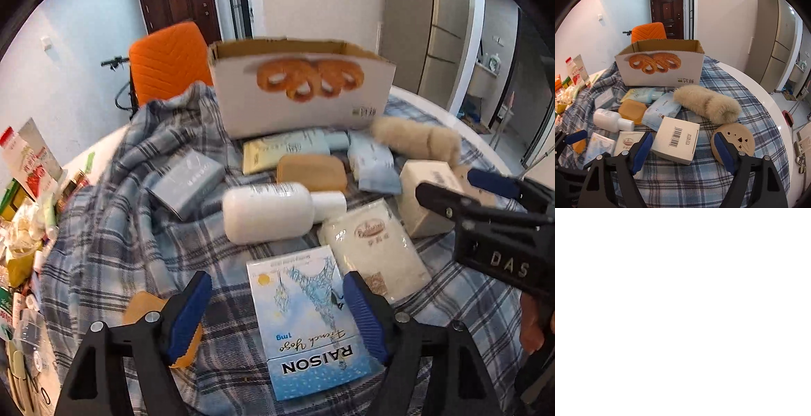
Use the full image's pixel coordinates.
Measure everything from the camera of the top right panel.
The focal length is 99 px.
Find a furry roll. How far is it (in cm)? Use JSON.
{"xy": [707, 102], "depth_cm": 15.3}
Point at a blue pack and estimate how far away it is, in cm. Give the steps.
Pixel: (662, 110)
Edge pixels: (644, 124), (675, 101)
Size in the image = √((675 − 644)² + (124 − 101)²) = 39 px
Physical size ≈ 6.8 cm
Distance = focal length × physical size / size in the image = 99 × 6.8 / 39 = 17.3 cm
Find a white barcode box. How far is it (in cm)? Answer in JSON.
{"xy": [676, 139], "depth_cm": 11.2}
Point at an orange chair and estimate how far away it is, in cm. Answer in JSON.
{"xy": [648, 31], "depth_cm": 75.3}
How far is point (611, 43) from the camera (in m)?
0.933
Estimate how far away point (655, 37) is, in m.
0.810
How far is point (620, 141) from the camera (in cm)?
12.8
